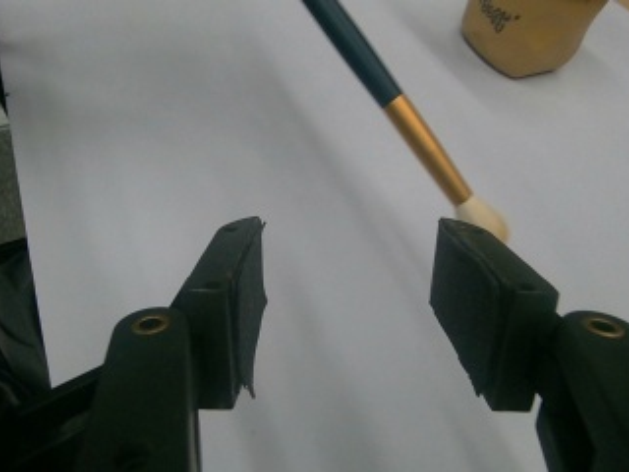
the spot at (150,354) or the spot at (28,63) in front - the spot at (150,354)
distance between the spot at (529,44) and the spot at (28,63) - 32.0 cm
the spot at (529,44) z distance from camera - 28.1 cm
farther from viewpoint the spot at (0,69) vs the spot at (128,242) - the spot at (0,69)
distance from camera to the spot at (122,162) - 22.7 cm
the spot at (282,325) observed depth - 18.5 cm
